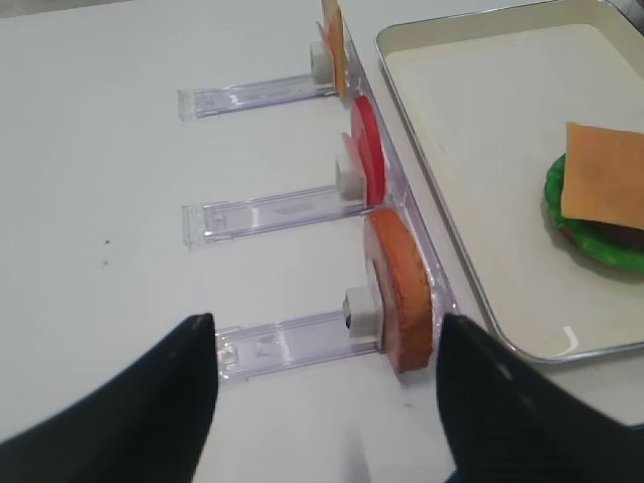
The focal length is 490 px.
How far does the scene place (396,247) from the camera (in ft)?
0.852

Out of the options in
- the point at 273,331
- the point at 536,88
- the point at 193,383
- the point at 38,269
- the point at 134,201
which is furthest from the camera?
the point at 536,88

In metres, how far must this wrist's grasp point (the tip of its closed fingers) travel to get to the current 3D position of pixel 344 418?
0.206

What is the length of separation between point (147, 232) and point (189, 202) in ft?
0.136

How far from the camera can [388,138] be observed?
0.443 metres

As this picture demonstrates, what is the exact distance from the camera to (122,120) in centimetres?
47.7

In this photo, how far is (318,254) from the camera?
376 millimetres

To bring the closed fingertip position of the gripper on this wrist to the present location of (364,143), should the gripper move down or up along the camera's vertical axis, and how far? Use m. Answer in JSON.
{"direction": "up", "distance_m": 0.083}

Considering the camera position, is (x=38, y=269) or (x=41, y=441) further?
(x=38, y=269)

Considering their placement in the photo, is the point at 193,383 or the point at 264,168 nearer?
the point at 193,383

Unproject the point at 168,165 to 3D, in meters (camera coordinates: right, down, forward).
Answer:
(-0.137, -0.048, 0.439)

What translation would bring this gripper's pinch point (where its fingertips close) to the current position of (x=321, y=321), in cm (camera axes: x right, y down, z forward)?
(-0.2, 4.3, 22.1)

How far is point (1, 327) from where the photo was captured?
1.155ft

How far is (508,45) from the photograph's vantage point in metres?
0.514

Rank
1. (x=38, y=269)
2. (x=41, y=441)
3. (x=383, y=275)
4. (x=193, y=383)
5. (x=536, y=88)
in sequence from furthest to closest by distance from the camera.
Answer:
(x=536, y=88), (x=38, y=269), (x=383, y=275), (x=193, y=383), (x=41, y=441)

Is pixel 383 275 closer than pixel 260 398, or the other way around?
pixel 383 275

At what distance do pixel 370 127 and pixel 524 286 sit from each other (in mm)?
158

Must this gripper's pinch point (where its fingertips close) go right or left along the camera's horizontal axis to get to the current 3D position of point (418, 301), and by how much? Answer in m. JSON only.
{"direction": "right", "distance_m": 0.047}

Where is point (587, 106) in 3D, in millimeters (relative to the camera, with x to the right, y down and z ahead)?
(241, -104, 455)

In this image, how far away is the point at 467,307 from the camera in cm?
34.5

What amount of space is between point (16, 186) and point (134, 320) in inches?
7.30

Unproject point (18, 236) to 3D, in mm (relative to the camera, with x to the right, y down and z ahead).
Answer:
(-244, 14, 399)

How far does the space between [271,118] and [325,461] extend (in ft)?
0.991

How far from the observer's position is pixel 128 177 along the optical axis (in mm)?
432

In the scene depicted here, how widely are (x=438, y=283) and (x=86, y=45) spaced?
0.468 meters

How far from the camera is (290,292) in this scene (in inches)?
14.08

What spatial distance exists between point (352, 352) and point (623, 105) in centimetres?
34.2
